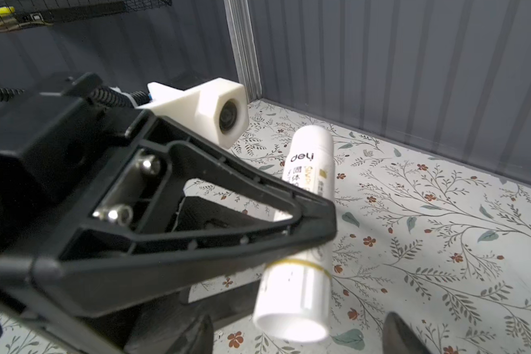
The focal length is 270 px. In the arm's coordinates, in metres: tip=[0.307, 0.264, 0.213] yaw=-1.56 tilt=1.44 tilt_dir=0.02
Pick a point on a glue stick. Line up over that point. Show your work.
Glue stick: at (295, 288)
Going straight down, the gripper lands at: (295, 327)
Error right in the image: about 0.001 m
Error up in the image: about 0.002 m
Image right, in the arm's axes = (cos(yaw), sin(yaw)) = (cos(-1.56), sin(-1.56)) = (0.011, -1.000)
Image up, in the arm's axes = (-sin(yaw), cos(yaw)) = (1.000, 0.011)
Move = error right * image right + error up * image up = 0.001 * (0.011, -1.000) + 0.002 * (1.000, 0.011) = (0.002, -0.001) m
Goal = tip + move = (0.307, 0.264) + (0.002, -0.001) = (0.309, 0.263) m
Length of the move = sqrt(0.002^2 + (-0.001)^2) = 0.002 m
Lined up before moving (within 0.02 m)? 0.002 < 0.02, so yes
